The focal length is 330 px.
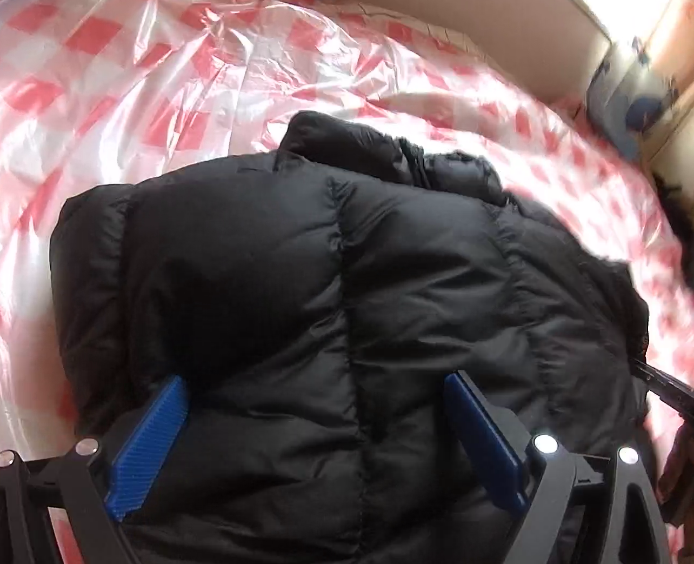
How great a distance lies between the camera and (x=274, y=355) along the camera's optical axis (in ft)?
0.40

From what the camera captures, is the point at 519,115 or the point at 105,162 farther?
the point at 519,115

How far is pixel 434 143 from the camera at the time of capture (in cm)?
37.9

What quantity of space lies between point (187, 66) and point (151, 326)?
0.991ft

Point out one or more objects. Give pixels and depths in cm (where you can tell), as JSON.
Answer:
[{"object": "bed", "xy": [44, 103]}, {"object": "red-and-white checked plastic sheet", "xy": [217, 49], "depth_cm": 28.8}, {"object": "black puffer jacket", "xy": [341, 314], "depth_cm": 13.3}, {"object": "peach curtain", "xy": [688, 15]}]

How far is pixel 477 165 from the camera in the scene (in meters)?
0.31

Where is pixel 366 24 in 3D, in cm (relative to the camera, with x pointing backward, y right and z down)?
(-49.5, 5.1, -49.5)

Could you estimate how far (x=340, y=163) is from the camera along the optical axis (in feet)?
0.84

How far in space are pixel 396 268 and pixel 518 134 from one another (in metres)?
0.53

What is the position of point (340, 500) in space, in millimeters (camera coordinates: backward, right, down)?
(-98, -1, 76)

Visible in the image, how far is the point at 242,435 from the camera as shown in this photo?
10.3 centimetres

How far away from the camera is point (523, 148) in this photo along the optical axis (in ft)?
1.63

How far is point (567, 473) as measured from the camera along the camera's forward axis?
56 millimetres

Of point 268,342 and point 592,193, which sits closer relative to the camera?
point 268,342

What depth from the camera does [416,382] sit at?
122 mm

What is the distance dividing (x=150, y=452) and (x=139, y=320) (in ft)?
0.19

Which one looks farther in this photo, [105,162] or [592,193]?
[592,193]

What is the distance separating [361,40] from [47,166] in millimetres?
472
